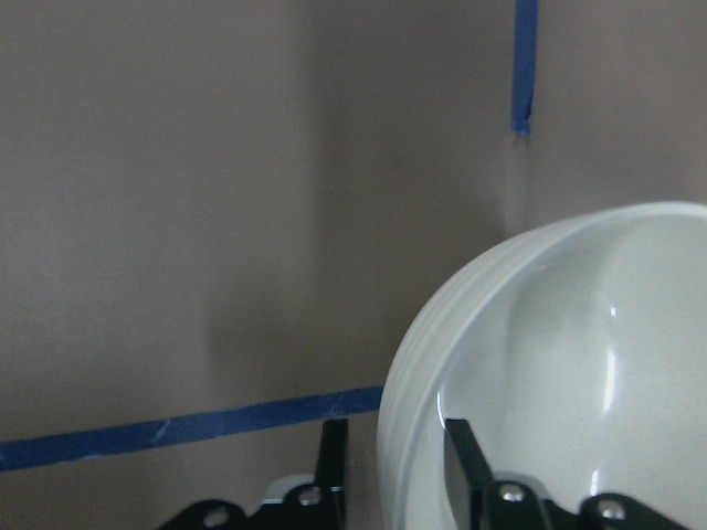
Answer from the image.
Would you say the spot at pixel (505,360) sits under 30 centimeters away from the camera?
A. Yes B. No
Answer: A. Yes
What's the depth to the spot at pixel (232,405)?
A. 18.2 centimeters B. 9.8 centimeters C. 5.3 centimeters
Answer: A. 18.2 centimeters
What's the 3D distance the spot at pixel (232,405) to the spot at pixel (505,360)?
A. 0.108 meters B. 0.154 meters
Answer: A. 0.108 meters
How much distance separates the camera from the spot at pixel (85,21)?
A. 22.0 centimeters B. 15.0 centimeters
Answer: B. 15.0 centimeters
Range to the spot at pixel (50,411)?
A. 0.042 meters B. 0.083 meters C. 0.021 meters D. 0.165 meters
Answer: D. 0.165 meters
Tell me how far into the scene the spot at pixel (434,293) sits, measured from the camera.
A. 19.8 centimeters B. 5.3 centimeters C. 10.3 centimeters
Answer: A. 19.8 centimeters
